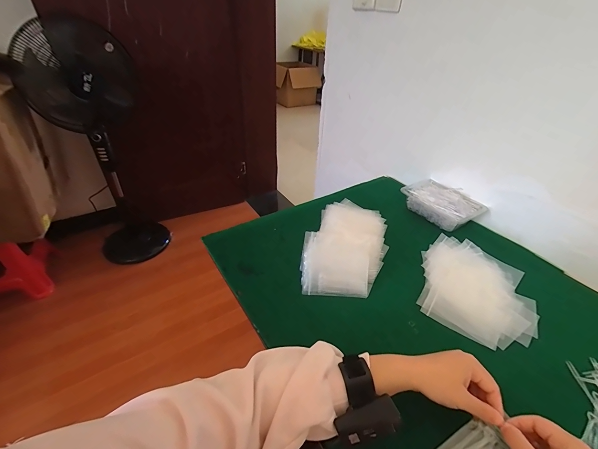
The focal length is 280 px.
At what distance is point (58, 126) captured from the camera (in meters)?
1.096

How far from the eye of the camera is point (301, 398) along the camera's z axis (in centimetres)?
32.5

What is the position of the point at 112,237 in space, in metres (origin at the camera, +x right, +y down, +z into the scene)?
(-1.043, 0.074, 1.586)

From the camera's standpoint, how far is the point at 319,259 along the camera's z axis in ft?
1.771

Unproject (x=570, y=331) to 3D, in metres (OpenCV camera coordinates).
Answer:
(0.459, 0.181, 0.478)

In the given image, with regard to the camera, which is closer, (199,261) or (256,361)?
(256,361)

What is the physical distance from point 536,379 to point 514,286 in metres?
0.175

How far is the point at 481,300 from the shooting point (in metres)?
0.513

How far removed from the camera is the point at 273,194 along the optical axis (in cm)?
219.6

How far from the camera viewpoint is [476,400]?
1.117 feet

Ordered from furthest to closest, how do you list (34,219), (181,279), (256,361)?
(181,279) > (34,219) > (256,361)

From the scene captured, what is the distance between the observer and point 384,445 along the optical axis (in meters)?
0.420

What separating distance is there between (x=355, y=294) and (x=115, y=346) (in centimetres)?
115.3

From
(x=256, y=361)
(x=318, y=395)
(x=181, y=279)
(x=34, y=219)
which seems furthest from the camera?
(x=181, y=279)

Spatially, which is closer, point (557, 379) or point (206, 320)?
point (557, 379)

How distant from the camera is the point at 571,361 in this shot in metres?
0.440

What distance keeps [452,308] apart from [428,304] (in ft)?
0.129

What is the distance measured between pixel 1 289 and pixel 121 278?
0.437m

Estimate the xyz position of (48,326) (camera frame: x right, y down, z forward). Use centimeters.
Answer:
(-107.8, 44.2, 122.0)

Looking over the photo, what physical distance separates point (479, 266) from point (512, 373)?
200 millimetres

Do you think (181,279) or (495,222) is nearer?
(495,222)

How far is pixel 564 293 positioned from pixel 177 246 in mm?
1651

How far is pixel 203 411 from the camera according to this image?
11.50 inches
